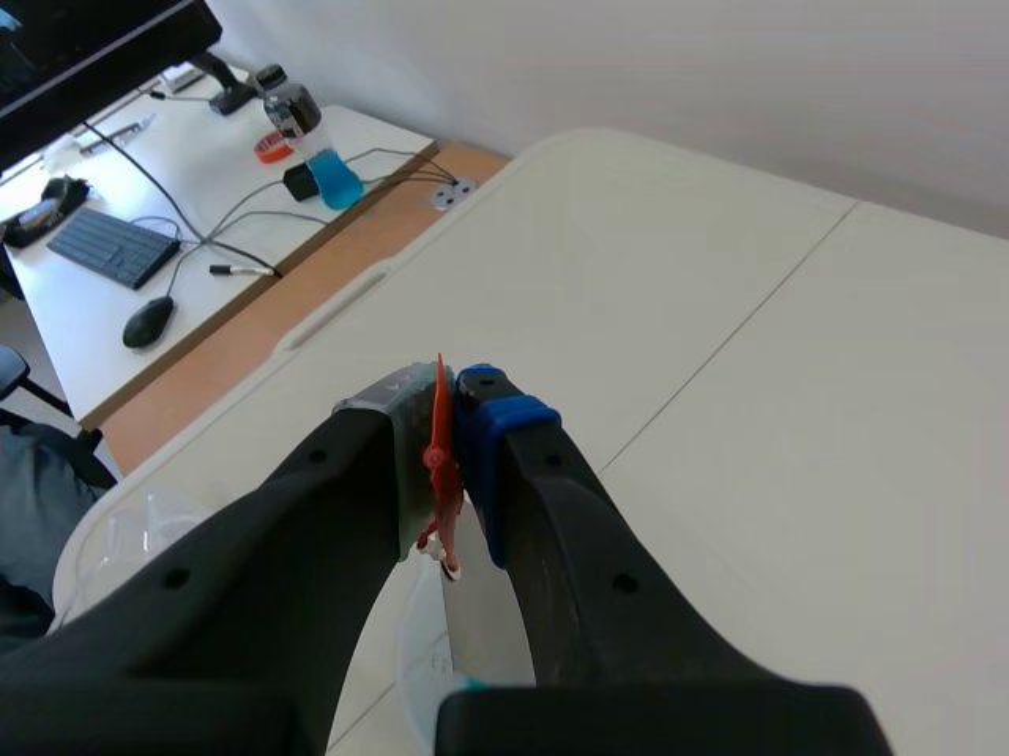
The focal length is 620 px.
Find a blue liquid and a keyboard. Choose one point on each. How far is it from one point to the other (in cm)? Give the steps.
Blue liquid: at (338, 181), depth ≈ 98.2 cm
Keyboard: at (114, 248), depth ≈ 113.1 cm
Difference in the image plane ≈ 46.6 cm
Depth difference = 113.1 - 98.2 = 14.9 cm
Straight-line distance = √(difference in the image plane² + depth difference²) = √(46.6² + 14.9²) = 48.9 cm
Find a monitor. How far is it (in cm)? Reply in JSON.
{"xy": [74, 55], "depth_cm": 108.4}
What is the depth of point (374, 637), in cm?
32.2
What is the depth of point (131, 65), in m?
1.140
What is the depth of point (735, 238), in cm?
41.3
